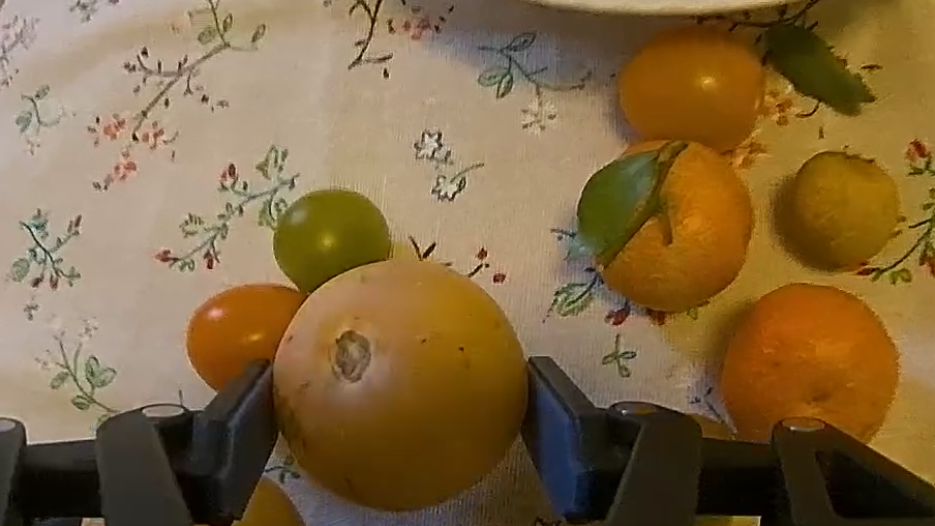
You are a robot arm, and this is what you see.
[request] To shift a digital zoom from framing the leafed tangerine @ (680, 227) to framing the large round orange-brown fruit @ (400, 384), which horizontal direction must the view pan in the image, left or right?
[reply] left
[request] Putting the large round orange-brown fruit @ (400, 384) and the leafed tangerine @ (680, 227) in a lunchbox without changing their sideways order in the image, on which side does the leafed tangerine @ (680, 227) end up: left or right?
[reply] right
